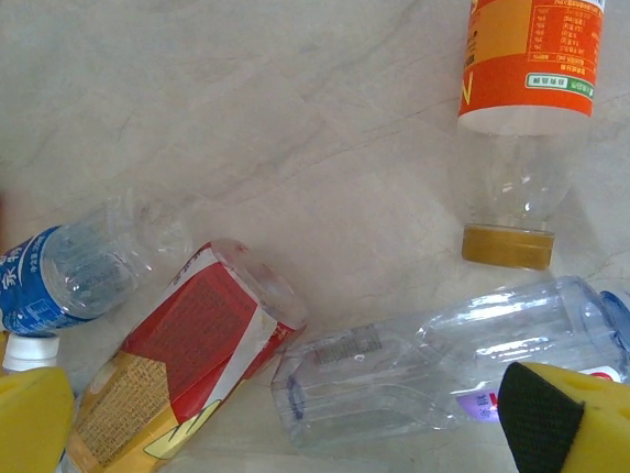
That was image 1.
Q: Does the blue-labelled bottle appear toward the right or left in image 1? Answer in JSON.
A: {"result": "left"}
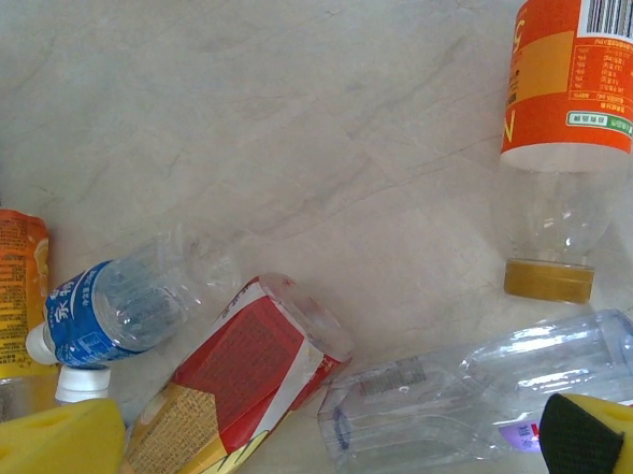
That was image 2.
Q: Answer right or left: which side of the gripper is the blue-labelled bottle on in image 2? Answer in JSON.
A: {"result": "left"}
